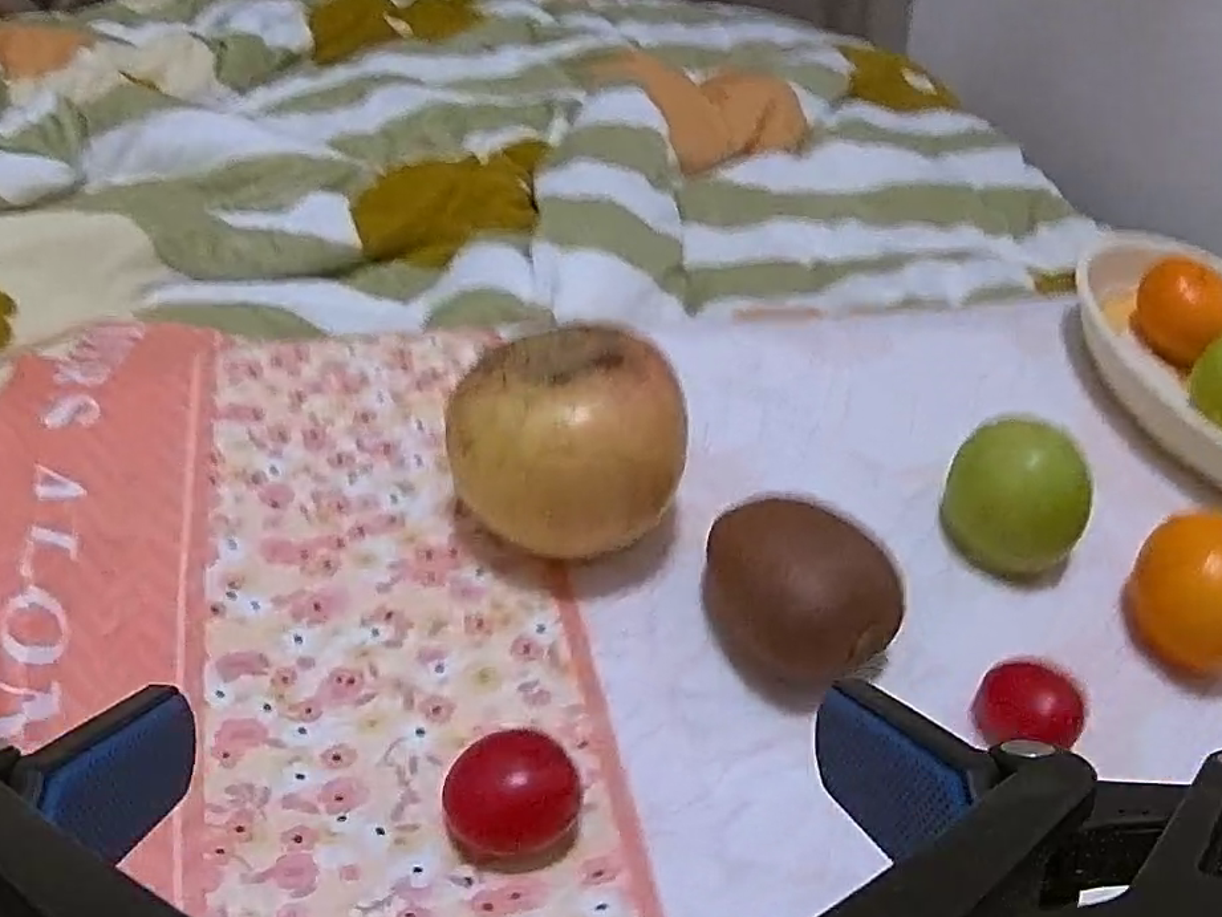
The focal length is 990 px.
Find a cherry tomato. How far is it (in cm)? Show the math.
Position in the image: (512, 792)
Opposite edges: (442, 804), (580, 784)
Size in pixels = sqrt((580 - 442)^2 + (804 - 784)^2) = 139 px
True size ≈ 3.3 cm
Depth = focal length * true size / size in pixels = 990 * 3.3 / 139 = 23.5 cm
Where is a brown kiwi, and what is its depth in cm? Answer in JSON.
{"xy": [800, 595], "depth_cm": 25.6}
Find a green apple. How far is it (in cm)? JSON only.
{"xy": [1014, 510], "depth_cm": 29.4}
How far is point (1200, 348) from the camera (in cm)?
39.5
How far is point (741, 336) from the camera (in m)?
0.400
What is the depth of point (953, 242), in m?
0.844
